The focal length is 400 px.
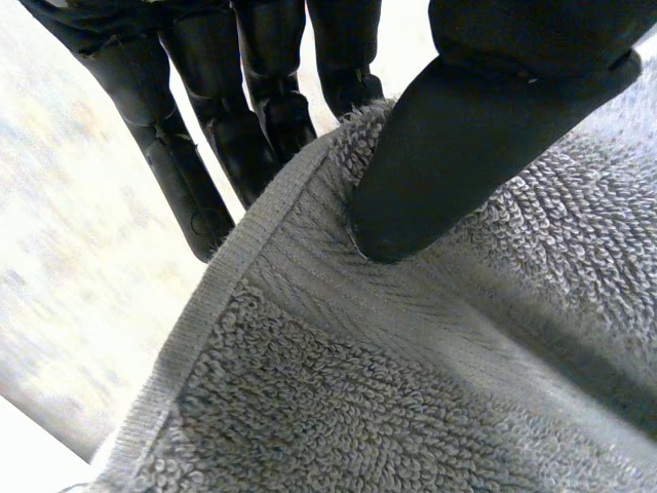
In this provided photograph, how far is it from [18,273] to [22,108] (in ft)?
0.715

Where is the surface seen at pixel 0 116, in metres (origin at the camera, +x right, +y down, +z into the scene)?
(-0.407, -0.165, 0.494)

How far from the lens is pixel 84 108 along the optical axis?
1.736 feet

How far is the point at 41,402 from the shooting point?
23.31 inches

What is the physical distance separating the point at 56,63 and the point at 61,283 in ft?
0.964

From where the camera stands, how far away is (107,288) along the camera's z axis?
0.596 m

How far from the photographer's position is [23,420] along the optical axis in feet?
1.897

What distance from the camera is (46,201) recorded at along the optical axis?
21.10 inches

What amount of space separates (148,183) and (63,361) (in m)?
0.293

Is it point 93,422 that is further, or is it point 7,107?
point 93,422

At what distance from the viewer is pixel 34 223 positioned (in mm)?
536

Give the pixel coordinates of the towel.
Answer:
[410,390]

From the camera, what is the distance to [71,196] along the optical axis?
547 mm

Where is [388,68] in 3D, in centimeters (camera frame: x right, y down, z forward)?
(10.6, -32.6, 72.1)

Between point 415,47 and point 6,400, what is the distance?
867 millimetres

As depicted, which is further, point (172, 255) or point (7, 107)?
point (172, 255)

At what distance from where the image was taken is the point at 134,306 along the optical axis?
2.031 ft
